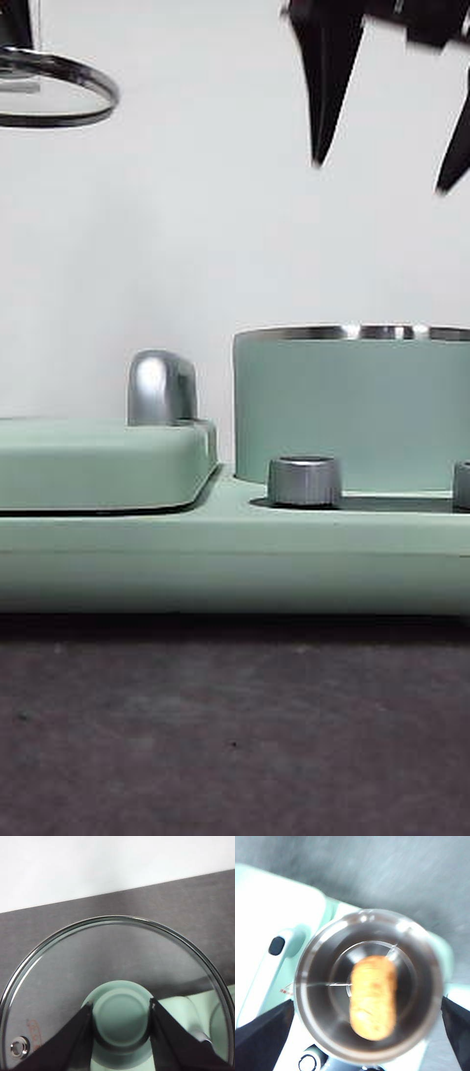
Question: Please report the distance between the lens and the orange-brown potato at column 373, row 996.
A: 68 mm
B: 215 mm
C: 38 mm
D: 121 mm
Answer: B

Question: What's the z-distance of the surface at column 254, row 852 from the camera?
A: 92 mm
B: 410 mm
C: 194 mm
Answer: B

Question: how much deeper in the frame is the surface at column 254, row 968 than the steamer at column 368, row 983
A: 99 mm
B: 146 mm
C: 68 mm
Answer: C

Question: Compute the depth of the surface at column 249, row 863 in camera coordinates.
A: 266 mm
B: 409 mm
C: 173 mm
Answer: B

Question: depth from camera for the surface at column 295, row 1016
A: 309 mm
B: 99 mm
C: 145 mm
D: 212 mm
Answer: A

Question: How far apart, point to point, are the orange-brown potato at column 373, row 996 and the surface at column 254, row 968?
A: 449 mm
B: 751 mm
C: 268 mm
D: 160 mm
Answer: D

Question: Distance, the surface at column 295, row 1016 to the steamer at column 368, row 983?
A: 98 mm
B: 208 mm
C: 143 mm
Answer: C

